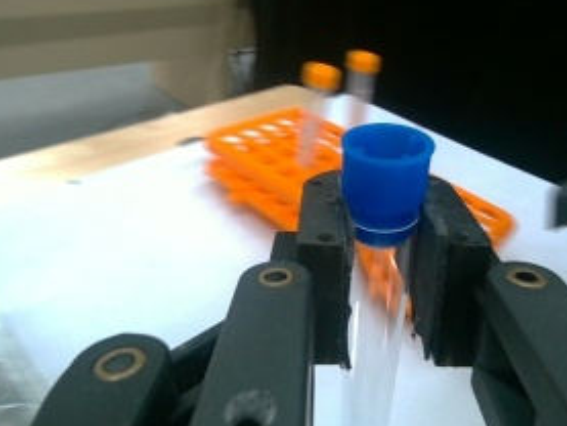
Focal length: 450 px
[INFO] viewer distance to the point at (211, 404): 5.0 centimeters
[INFO] viewer distance to the cap located at (387, 177): 8.4 centimeters
[INFO] viewer distance to the tube located at (383, 265): 9.5 centimeters
[INFO] viewer distance to the point at (228, 351): 5.8 centimeters
[INFO] viewer distance to the point at (336, 7): 132.4 centimeters
[INFO] viewer distance to the point at (383, 236): 9.1 centimeters
